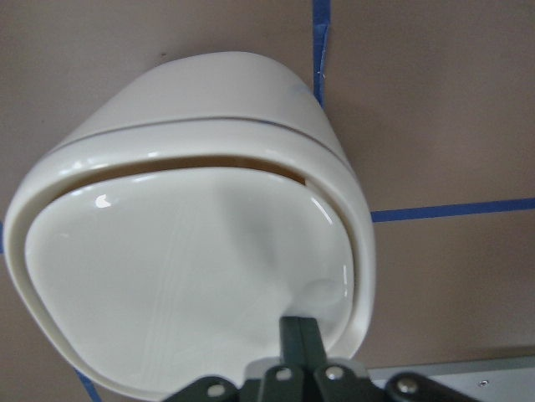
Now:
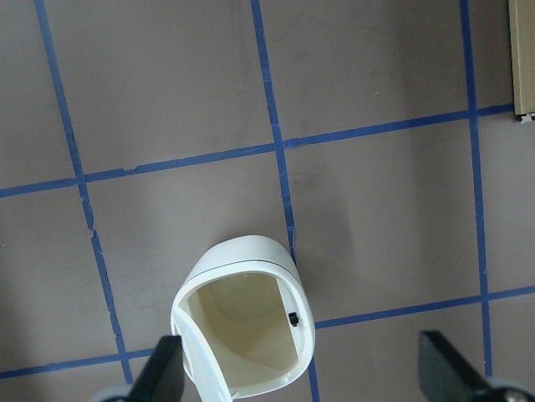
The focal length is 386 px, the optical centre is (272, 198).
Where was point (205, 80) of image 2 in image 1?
out of view
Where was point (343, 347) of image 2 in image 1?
[381, 256]
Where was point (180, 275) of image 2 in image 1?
[87, 117]
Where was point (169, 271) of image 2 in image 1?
[64, 109]
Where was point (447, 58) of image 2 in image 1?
out of view
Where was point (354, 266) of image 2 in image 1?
[434, 123]
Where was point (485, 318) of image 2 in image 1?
out of view
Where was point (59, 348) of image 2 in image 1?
out of view
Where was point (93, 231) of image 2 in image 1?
out of view
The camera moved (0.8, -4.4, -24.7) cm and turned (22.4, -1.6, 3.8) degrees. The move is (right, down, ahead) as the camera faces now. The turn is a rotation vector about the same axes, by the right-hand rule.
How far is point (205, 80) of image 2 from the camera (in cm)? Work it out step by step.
Same point in image 1: out of view, so can't triangulate
Depth ≈ 45.3 cm
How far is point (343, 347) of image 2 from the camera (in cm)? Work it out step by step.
Same point in image 1: (381, 256)
Lens distortion: small
With the camera's turn undone = (381, 256) rotated by (-22.4, 1.6, -3.8) degrees = (420, 421)
Disparity in x = 420 − 343 = 77 px
Pixels from centre = 420 − 272 = 148 px
Depth = (focal length × move right − pixels from centre × move ahead) / disparity = (386 × 0.8 − 148 × (-24.7)) / 77 = (308.8 − (-3655.6)) / 77 = 3964.4 / 77 = 51.5 cm
